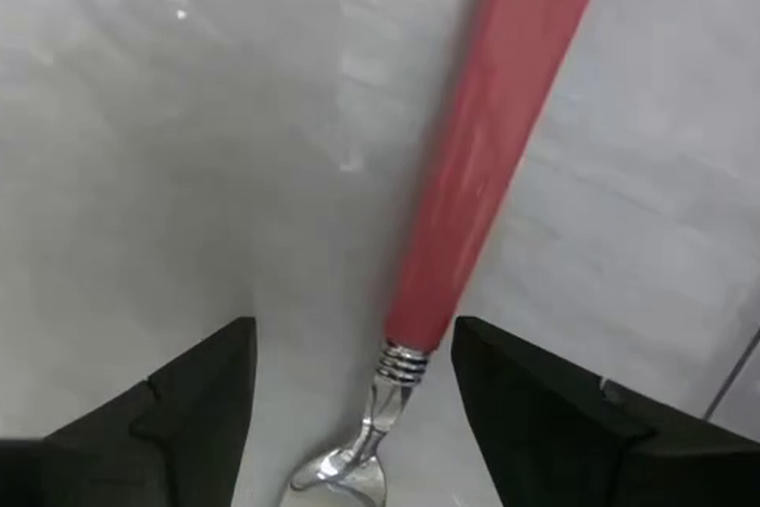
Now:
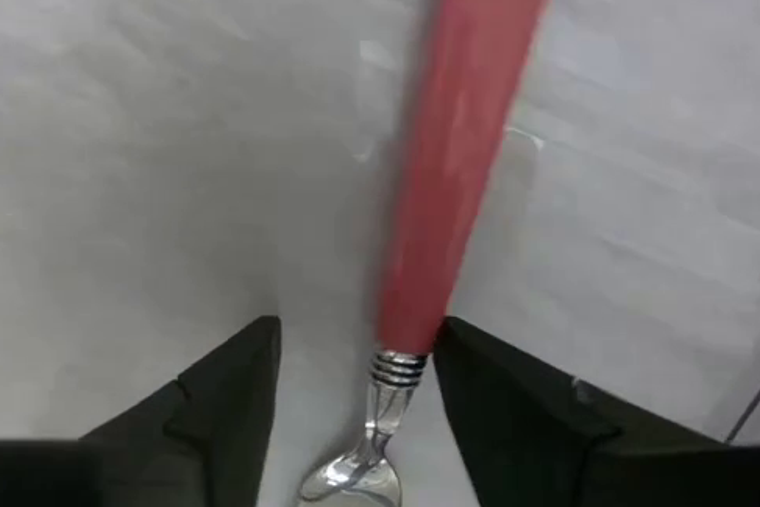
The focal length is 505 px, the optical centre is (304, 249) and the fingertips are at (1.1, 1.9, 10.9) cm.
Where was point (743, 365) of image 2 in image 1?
[702, 368]
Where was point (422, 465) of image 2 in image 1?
[408, 465]
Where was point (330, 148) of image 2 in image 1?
[312, 158]
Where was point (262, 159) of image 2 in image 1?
[245, 166]
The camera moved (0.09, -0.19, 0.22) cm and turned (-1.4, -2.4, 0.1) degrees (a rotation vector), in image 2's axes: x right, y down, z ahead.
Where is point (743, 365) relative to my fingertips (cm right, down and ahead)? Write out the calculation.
Match in image 1: (702, 368)
Lens distortion: small
Corrected for the turn = (702, 368) rotated by (1.4, 2.4, -0.1) degrees = (735, 358)
Disparity in x = 735 - 743 = -8 px, too small to triangulate
Depth ~ 11.7 cm
Right of the camera = (x - centre x) * depth / focal length = (743 - 304) * 11.7 / 505 = 10.2 cm
Down from the camera = (y - centre y) * depth / focal length = (365 - 249) * 11.7 / 505 = 2.7 cm
From the fingertips = (right, down, depth) - fingertips = (10.2, 2.7, 11.7) - (1.1, 1.9, 10.9) = (9.1, 0.8, 0.8) cm
Is that point where the fingertips would close? no
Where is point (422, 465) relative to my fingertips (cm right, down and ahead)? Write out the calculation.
Match in image 1: (408, 465)
Lens distortion: small, but there's too little parallax to triangulate reliably
Depth ~ 11.8 cm
Right of the camera = (x - centre x) * depth / focal length = (422 - 304) * 11.8 / 505 = 2.8 cm
Down from the camera = (y - centre y) * depth / focal length = (465 - 249) * 11.8 / 505 = 5.0 cm
From the fingertips = (right, down, depth) - fingertips = (2.8, 5.0, 11.8) - (1.1, 1.9, 10.9) = (1.7, 3.1, 0.9) cm
Is that point where the fingertips would close? no
